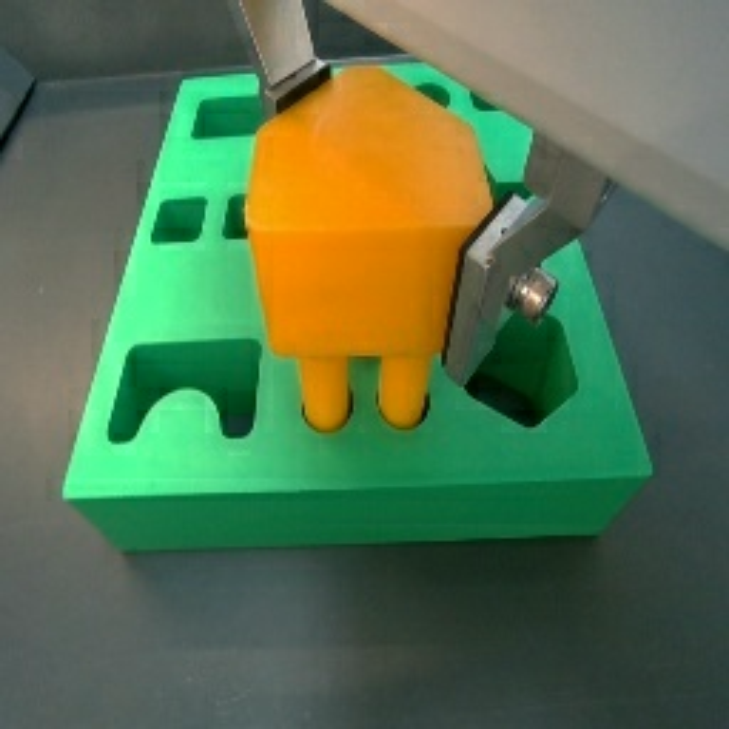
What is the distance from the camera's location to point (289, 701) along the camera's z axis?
17.9cm

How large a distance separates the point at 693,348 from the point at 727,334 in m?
0.023

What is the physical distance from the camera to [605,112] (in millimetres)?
61

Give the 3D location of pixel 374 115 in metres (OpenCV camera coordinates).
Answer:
(0.005, -0.054, 0.128)

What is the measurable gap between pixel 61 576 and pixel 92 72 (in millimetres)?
353

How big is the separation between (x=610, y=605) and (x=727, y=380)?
125 millimetres

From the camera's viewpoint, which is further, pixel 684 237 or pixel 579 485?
pixel 684 237

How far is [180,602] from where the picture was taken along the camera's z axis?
0.648 feet

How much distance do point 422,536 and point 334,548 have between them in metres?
0.041

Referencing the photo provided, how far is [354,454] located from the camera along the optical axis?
173mm

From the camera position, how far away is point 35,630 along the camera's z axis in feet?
0.637

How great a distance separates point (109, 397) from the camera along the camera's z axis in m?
0.188

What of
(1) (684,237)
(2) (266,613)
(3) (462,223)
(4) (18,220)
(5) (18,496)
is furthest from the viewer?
(4) (18,220)

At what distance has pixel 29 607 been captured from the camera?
19.8cm

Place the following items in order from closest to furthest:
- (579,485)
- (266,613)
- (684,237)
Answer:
(579,485) < (266,613) < (684,237)

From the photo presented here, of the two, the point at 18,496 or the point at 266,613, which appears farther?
the point at 18,496

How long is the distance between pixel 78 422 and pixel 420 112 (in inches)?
8.57

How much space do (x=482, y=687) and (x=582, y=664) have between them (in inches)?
1.66

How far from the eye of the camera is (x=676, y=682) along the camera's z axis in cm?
17.8

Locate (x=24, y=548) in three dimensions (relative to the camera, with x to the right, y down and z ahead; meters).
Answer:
(-0.159, 0.066, 0.210)

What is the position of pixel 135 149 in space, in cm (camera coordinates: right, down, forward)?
(-17.6, -12.8, 35.0)

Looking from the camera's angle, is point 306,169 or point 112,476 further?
point 112,476

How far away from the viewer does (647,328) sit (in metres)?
0.256
